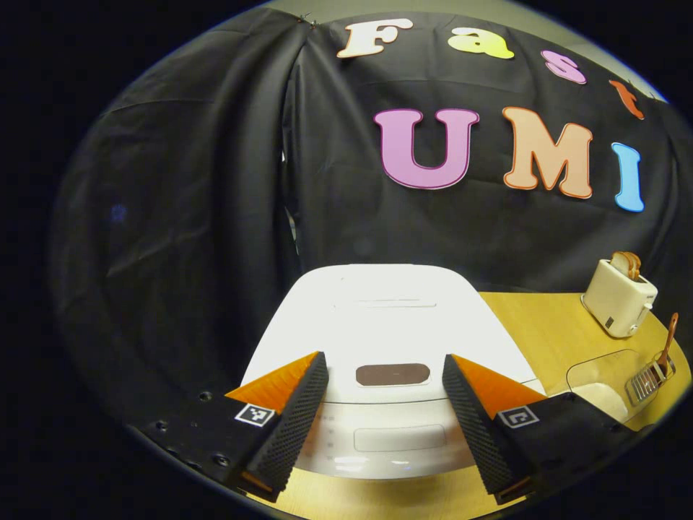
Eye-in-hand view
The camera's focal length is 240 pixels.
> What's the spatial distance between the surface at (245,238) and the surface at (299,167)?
~28.3 centimeters.
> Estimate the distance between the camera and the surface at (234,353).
~57.7 centimeters.
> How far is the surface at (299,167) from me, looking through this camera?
~64.0 centimeters.
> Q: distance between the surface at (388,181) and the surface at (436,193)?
~13.7 centimeters.
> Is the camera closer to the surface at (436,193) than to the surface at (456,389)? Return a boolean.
False
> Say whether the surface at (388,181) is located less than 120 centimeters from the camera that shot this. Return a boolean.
True
